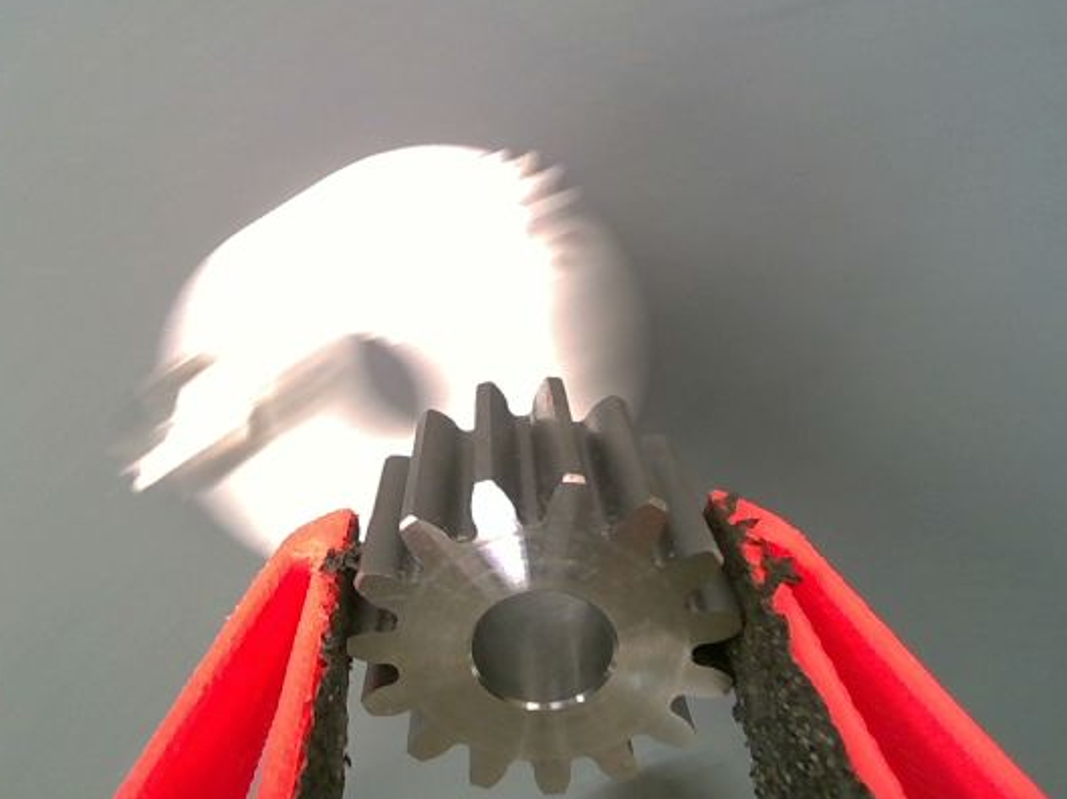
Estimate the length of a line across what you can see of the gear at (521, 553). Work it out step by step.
Real size ≈ 4.2 cm
Endpoints: (478, 390), (576, 754)
Size in the image = √((576 − 478)² + (754 − 390)²) = 377 px
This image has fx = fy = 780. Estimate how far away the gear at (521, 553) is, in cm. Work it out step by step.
Depth = focal length × real size ÷ size in the image = 780 × 4.2 ÷ 377 = 8.7 cm
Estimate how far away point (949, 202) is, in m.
0.237
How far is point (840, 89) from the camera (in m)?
0.232
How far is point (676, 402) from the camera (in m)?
0.248
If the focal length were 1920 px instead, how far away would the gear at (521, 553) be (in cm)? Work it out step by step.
Depth = focal length × real size ÷ size in the image = 1920 × 4.2 ÷ 377 = 21.4 cm
